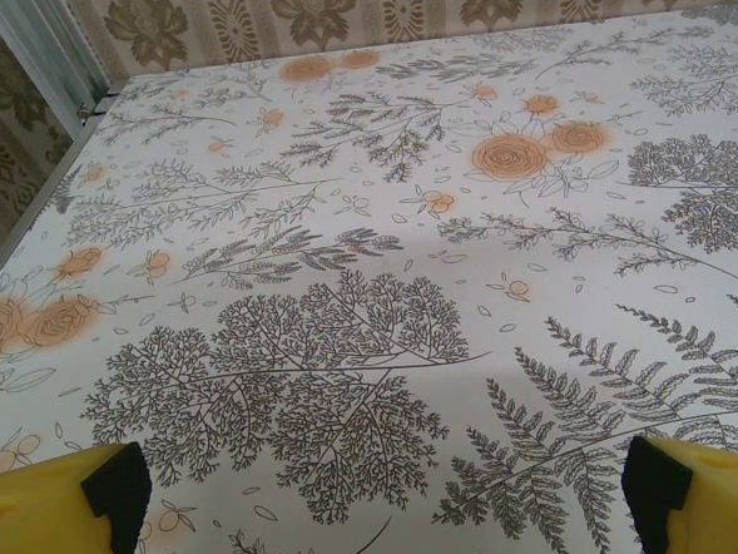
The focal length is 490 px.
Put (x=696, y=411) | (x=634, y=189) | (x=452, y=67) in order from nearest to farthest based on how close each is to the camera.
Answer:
(x=696, y=411) < (x=634, y=189) < (x=452, y=67)

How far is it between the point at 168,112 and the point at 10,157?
136 millimetres

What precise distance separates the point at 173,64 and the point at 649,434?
1.492 ft

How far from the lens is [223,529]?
15.9cm

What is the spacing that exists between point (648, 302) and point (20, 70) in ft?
1.554

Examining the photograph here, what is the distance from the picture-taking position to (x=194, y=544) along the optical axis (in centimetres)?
15.7

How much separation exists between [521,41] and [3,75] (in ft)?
1.287

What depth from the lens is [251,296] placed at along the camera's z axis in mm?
225

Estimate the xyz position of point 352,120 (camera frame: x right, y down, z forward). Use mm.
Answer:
(-10, -99, 312)

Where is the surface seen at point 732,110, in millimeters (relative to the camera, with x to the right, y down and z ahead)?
(203, -93, 268)

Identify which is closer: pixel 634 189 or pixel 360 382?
pixel 360 382

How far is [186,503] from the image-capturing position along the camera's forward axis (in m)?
0.167

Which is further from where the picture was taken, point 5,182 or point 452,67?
point 5,182

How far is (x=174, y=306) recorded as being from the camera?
228mm

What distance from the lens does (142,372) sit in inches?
8.08

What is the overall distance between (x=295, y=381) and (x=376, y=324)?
41 millimetres

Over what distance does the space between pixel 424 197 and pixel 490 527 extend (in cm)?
16.0

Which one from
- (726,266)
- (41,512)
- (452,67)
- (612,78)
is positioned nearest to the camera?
(41,512)

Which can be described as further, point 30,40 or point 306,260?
point 30,40

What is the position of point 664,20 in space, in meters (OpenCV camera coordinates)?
(0.211, -0.183, 0.345)

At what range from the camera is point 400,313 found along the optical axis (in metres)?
0.207

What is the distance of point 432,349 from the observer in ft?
0.636

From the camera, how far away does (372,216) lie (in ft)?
0.822
